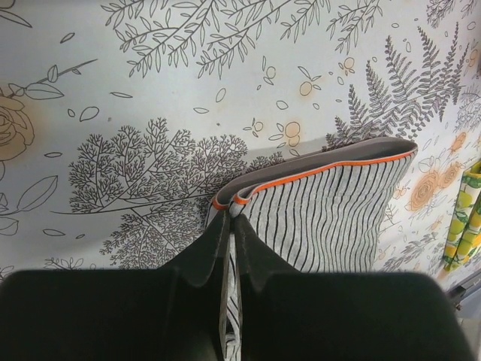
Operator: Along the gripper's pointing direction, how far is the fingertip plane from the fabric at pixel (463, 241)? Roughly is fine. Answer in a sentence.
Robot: The fingertips would draw even with the fabric at pixel (463, 241) after a forward move of 100 mm.
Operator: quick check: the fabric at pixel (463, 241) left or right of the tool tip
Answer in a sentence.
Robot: For alignment with the fabric at pixel (463, 241), the direction of travel is right.
